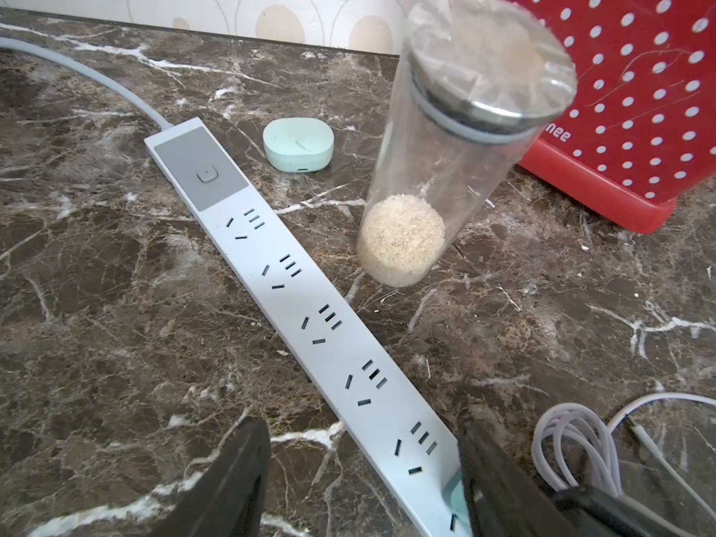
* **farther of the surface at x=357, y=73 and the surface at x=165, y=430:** the surface at x=357, y=73
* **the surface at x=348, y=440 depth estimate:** 19.0 centimeters
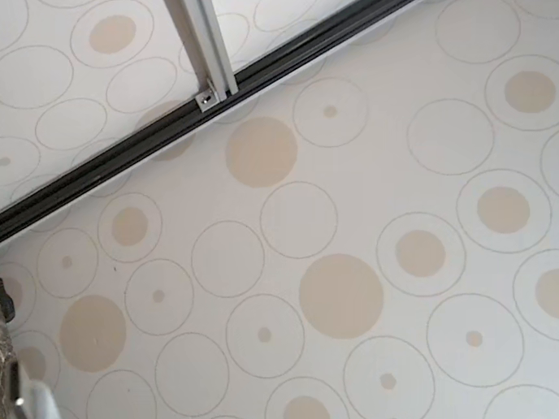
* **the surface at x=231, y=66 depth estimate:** 74.5 centimeters
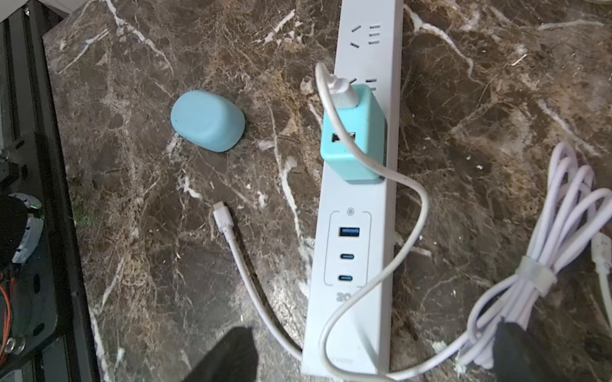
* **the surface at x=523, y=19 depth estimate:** 21.7 centimeters
